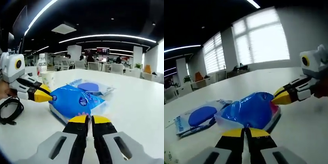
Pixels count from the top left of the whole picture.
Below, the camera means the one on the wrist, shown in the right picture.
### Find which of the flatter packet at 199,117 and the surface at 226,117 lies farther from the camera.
flatter packet at 199,117

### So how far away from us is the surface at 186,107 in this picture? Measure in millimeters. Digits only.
368

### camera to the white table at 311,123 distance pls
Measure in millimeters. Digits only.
127

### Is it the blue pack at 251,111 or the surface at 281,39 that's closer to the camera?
blue pack at 251,111

